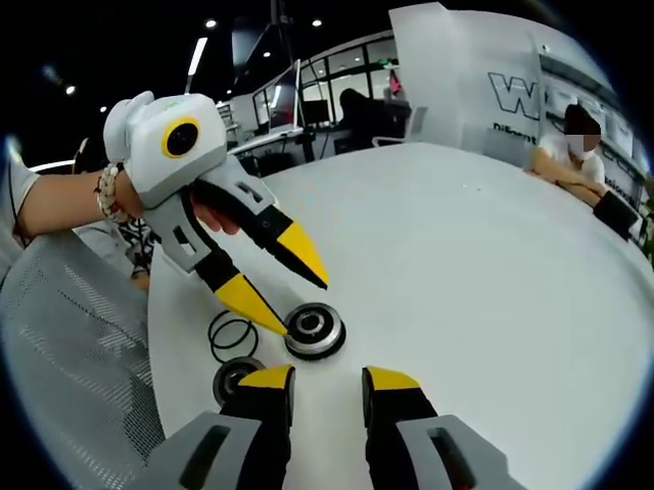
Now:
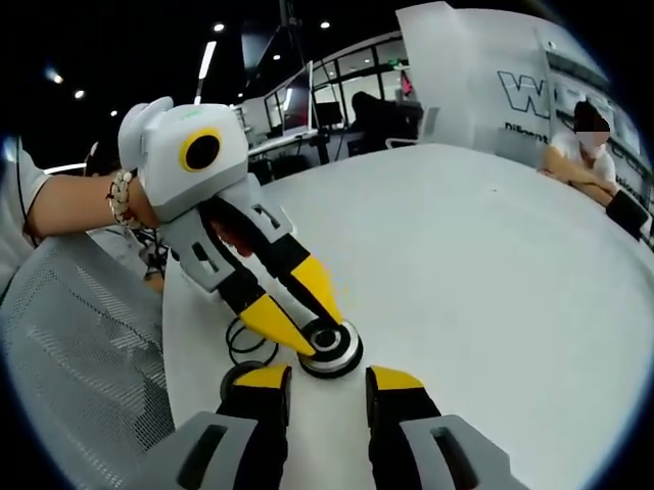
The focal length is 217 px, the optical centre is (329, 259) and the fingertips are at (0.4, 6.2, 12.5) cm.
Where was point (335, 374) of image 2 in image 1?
[317, 355]
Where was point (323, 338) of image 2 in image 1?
[307, 322]
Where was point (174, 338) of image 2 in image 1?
[159, 336]
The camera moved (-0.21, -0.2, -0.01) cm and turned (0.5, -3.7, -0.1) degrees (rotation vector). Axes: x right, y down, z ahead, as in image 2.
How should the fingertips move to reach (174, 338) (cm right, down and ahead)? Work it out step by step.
In image 1: (159, 336)
Lens distortion: too large to triangulate
Depth by eye ≈ 16.6 cm
Right of the camera ≈ -15.6 cm
Down from the camera ≈ 7.9 cm
Offset = (right, down, depth) - fingertips = (-15.6, 7.9, 16.6) - (0.4, 6.2, 12.5) = (-16.0, 1.7, 4.1) cm
Would closing now pinch that exact spot? no
